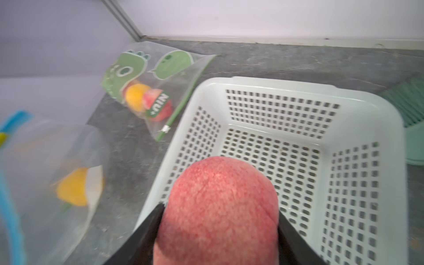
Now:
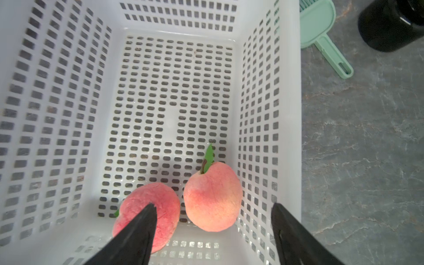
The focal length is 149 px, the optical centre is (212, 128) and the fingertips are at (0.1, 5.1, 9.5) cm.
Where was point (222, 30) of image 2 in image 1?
[310, 136]
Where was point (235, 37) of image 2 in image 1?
[323, 143]
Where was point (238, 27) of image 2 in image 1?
[327, 138]
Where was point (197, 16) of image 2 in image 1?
[287, 125]
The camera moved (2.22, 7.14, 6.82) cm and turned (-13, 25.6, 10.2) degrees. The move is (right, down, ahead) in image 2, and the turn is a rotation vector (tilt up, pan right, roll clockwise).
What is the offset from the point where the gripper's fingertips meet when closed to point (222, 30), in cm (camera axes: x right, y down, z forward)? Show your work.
Match in image 1: (310, 136)
Lens distortion: small, but non-square pixels can throw off triangulation
Depth ≈ 23.1 cm
Right of the camera ≈ 1.5 cm
Down from the camera ≈ -14.2 cm
Offset = (right, down, depth) - fingertips = (1.5, -14.2, 23.1) - (0.1, 5.1, 9.5) = (1.4, -19.3, 13.6) cm
If I closed now, would that point be between the fingertips? no
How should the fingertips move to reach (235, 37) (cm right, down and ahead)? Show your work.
Match in image 1: (323, 143)
Lens distortion: small, but non-square pixels can throw off triangulation
Depth ≈ 23.6 cm
Right of the camera ≈ 3.5 cm
Down from the camera ≈ -13.5 cm
Offset = (right, down, depth) - fingertips = (3.5, -13.5, 23.6) - (0.1, 5.1, 9.5) = (3.4, -18.6, 14.1) cm
If I closed now, would that point be between the fingertips? no
